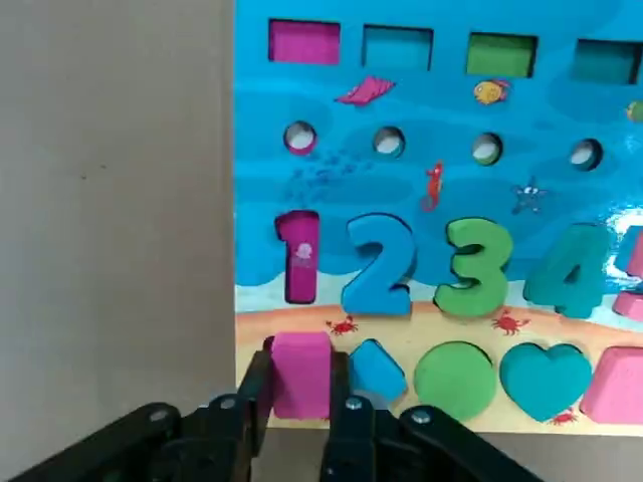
Question: For this image, determine the depth of the pink block seen at [300, 368]. Give it in centimeters. No need to be exact. Number only.
Answer: 15

Question: How much distance separates the camera from the point at [493, 139]? Give it in centimeters. No need to be exact. Number only.
Answer: 15

Question: Which is farther away in this picture, the point at [132, 369] or the point at [44, 136]?
Answer: point at [132, 369]

